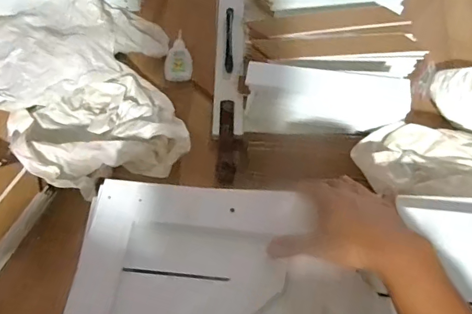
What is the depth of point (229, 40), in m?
0.63
